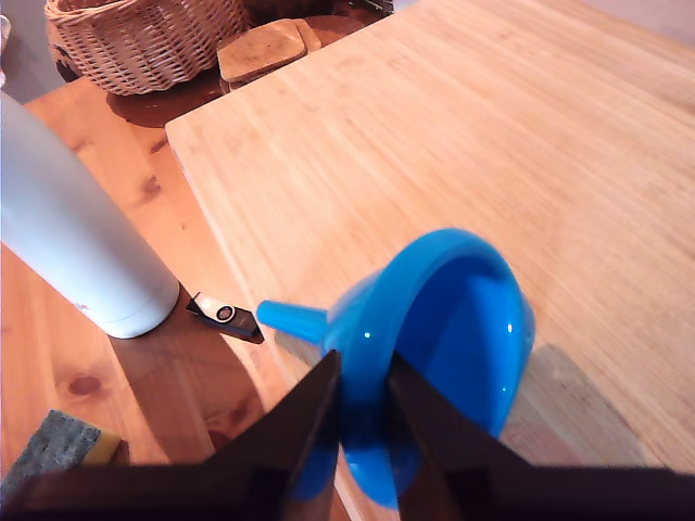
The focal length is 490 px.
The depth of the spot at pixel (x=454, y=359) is 170 mm.
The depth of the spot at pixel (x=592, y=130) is 251 mm.
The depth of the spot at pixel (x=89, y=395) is 379 mm.
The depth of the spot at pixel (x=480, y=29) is 329 mm.
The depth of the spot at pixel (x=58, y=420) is 342 mm.
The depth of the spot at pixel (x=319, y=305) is 218 mm.
